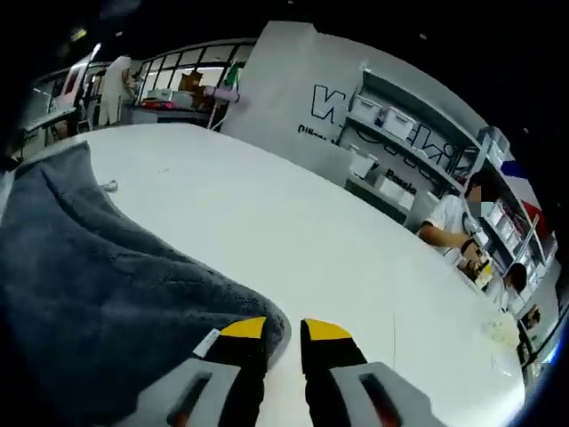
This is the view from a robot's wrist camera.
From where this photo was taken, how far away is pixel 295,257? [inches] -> I'd say 10.8 in.
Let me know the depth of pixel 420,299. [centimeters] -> 29.5 cm or so.
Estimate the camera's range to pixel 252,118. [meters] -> 2.288 m.
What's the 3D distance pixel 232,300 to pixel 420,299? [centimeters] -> Roughly 36.4 cm.
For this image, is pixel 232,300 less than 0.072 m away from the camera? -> Nope.
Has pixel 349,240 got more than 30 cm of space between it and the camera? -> Yep.
